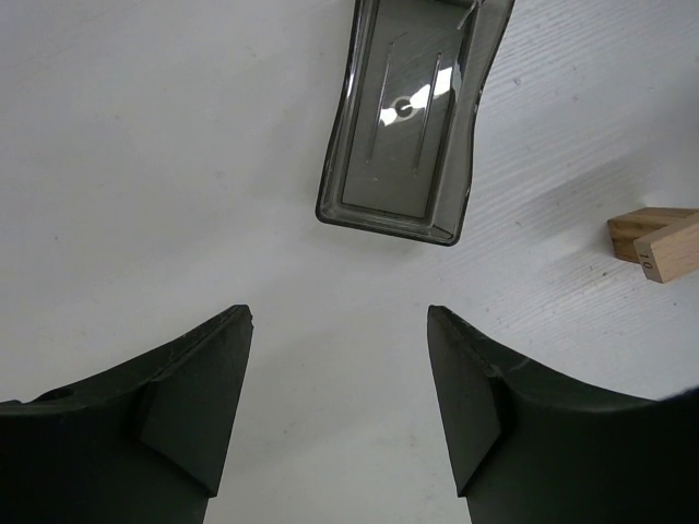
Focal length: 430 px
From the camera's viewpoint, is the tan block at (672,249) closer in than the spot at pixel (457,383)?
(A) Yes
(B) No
B
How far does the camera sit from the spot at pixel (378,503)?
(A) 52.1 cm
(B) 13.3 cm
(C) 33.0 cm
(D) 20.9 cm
C
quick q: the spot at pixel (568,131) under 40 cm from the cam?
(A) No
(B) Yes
B
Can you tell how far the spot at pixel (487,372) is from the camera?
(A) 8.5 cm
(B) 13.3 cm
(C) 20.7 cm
A
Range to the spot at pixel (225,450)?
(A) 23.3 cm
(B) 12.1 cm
B
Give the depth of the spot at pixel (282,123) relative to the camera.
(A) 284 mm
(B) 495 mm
A
